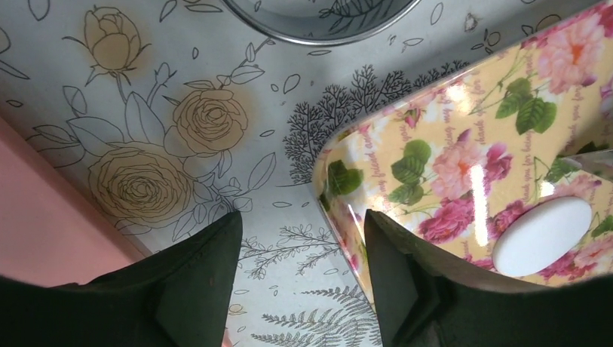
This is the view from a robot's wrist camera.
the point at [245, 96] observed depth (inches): 4.8
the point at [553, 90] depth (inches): 5.7
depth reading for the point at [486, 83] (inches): 5.4
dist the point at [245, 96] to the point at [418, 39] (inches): 2.7
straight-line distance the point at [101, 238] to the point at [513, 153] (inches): 7.6
